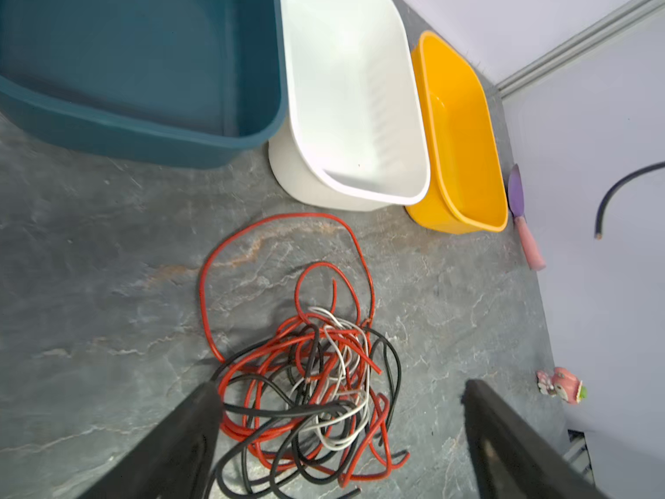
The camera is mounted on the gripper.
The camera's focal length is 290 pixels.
hand lateral shift for the blue tub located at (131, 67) = 0.142 meters to the left
TCP lateral offset to the white bin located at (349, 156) = 0.019 meters to the right
tool-frame up/down offset to the blue tub = 0.093 meters up
lens-to-white bin distance = 0.326 meters
